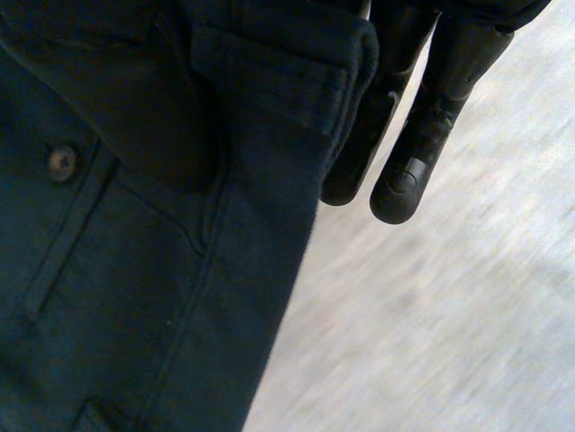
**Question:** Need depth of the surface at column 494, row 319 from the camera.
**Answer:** about 47.9 centimetres

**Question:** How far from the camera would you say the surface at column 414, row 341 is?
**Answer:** about 49.0 centimetres

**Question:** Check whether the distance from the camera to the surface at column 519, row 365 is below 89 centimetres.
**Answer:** yes

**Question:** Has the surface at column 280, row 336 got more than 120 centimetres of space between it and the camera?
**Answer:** no

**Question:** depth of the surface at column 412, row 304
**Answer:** about 50.8 centimetres

